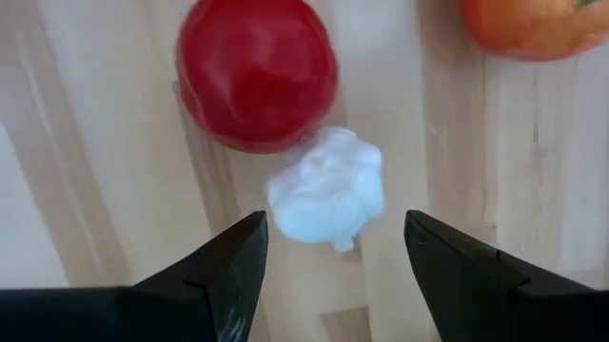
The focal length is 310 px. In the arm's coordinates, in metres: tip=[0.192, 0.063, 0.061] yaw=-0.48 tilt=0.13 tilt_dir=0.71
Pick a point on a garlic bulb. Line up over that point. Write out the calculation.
Garlic bulb: pixel (325, 186)
Where the gripper would land: (334, 209)
Offset right in the picture ≈ -0.002 m
Offset up in the picture ≈ 0.009 m
Picture right, in the arm's axes = (cos(yaw), sin(yaw)) = (cos(-0.48), sin(-0.48)) = (0.887, -0.462)
Picture up, in the arm's axes = (-sin(yaw), cos(yaw)) = (0.462, 0.887)
Move = offset right × picture right + offset up × picture up = -0.002 × (0.887, -0.462) + 0.009 × (0.462, 0.887) = (0.002, 0.009) m
Goal = tip + move = (0.192, 0.063) + (0.002, 0.009) = (0.194, 0.072) m
Length of the move = √(0.002² + 0.009²) = 0.009 m
Lined up before the move (within 0.02 m)? 0.009 < 0.02, so yes
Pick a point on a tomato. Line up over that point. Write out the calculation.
Tomato: pixel (258, 70)
Where the gripper would land: (334, 209)
Offset right in the picture ≈ -0.028 m
Offset up in the picture ≈ 0.053 m
Picture right, in the arm's axes = (cos(yaw), sin(yaw)) = (cos(-0.48), sin(-0.48)) = (0.887, -0.462)
Picture up, in the arm's axes = (-sin(yaw), cos(yaw)) = (0.462, 0.887)
Move = offset right × picture right + offset up × picture up = -0.028 × (0.887, -0.462) + 0.053 × (0.462, 0.887) = (0.000, 0.060) m
Goal = tip + move = (0.192, 0.063) + (0.000, 0.060) = (0.192, 0.123) m
Length of the move = √(0.000² + 0.060²) = 0.060 m
Lined up before the move (within 0.02 m)? 0.060 ≥ 0.02, so no
